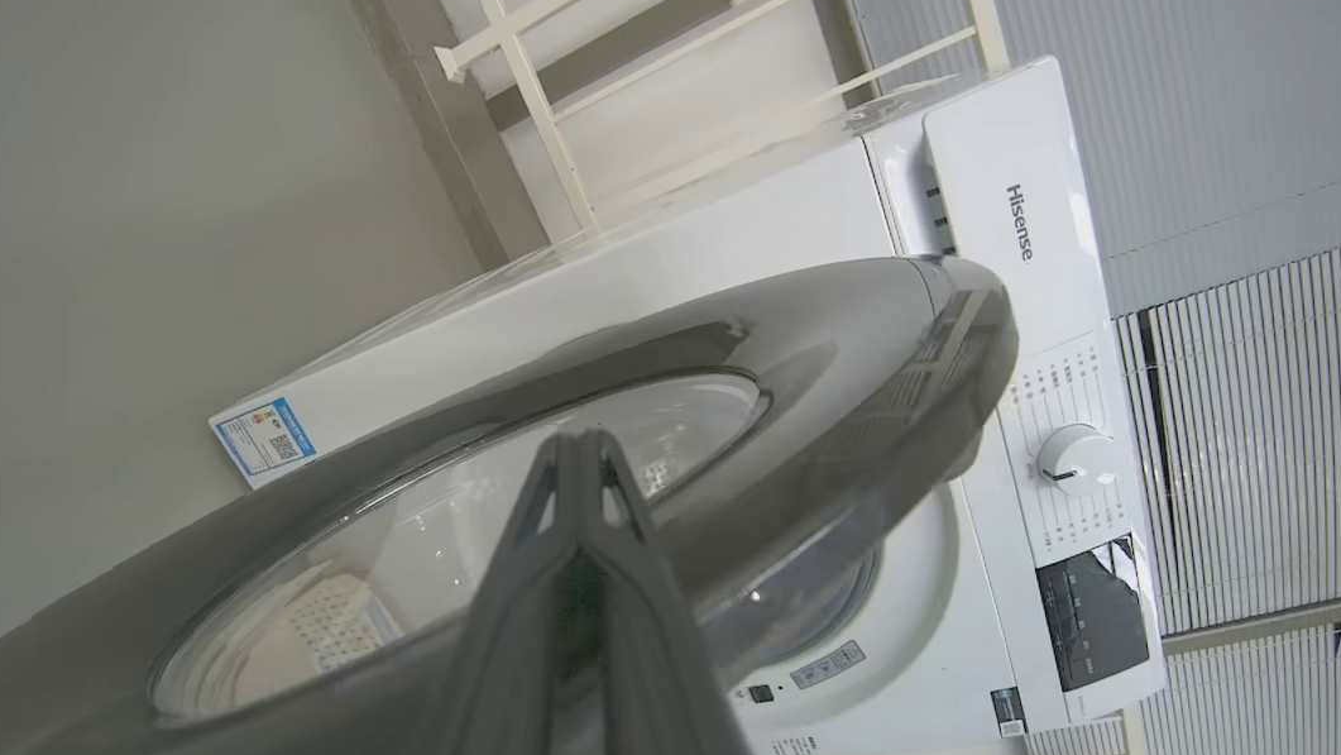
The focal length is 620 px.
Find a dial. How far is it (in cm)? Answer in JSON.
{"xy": [1078, 459], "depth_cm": 42.4}
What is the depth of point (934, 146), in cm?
38.5
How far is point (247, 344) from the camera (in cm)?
68.3
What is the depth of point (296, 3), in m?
0.918
